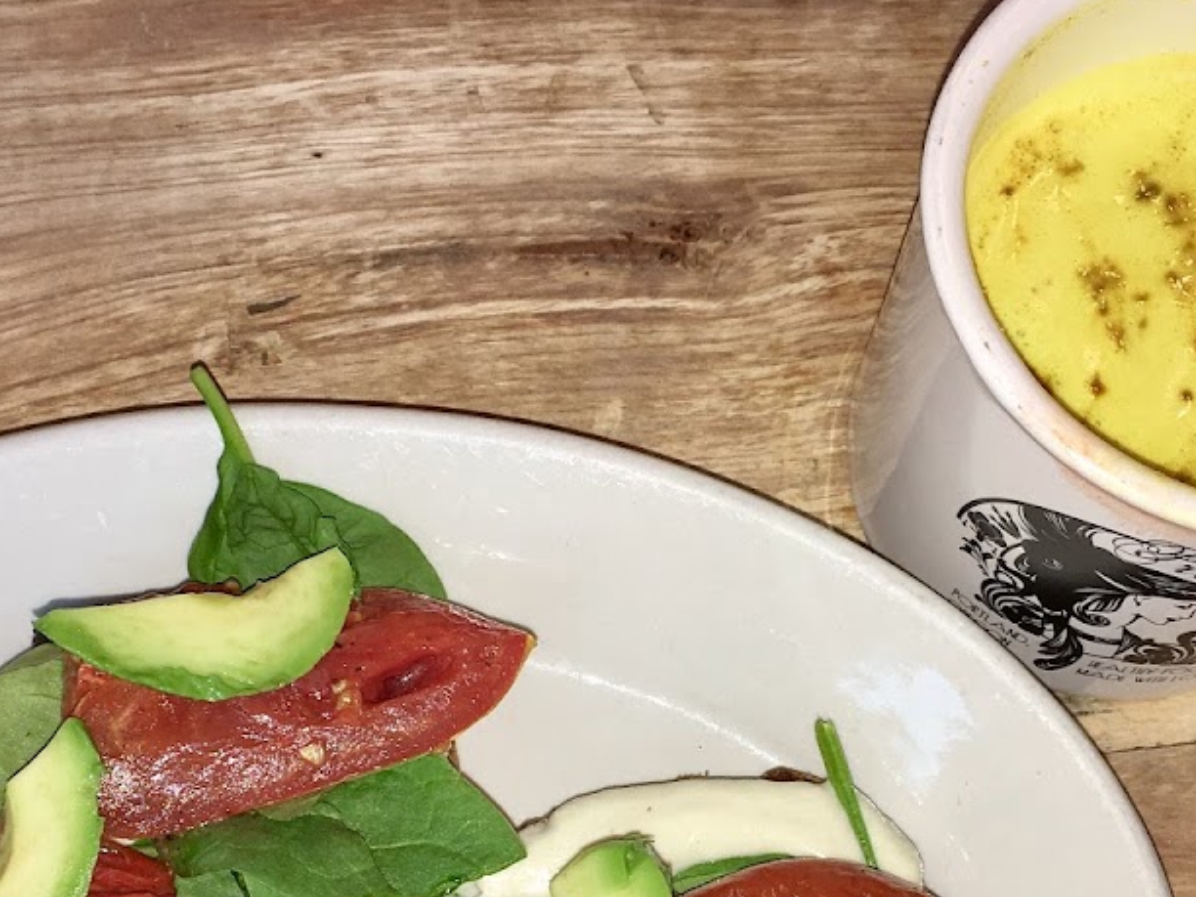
Could you estimate how far the roasted tomato slice at column 298, row 722 is from the camera, in centimetres? 41.5
Could you estimate how far the spinach leaf at column 352, row 843 is from the camera, in centimetres? 41.8
Could you estimate how far the spot at column 1128, row 362 is from the camera, in centimetres? 35.5
Could you estimate how far the spot at column 272, row 784 is from the camera, in centimetres? 41.7
